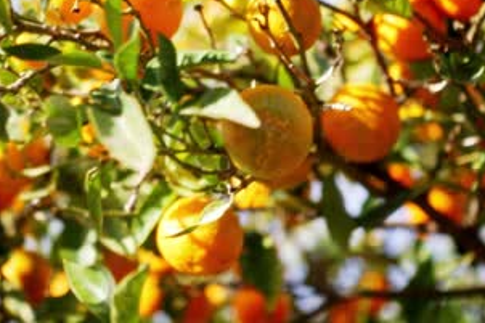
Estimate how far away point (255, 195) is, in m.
1.734
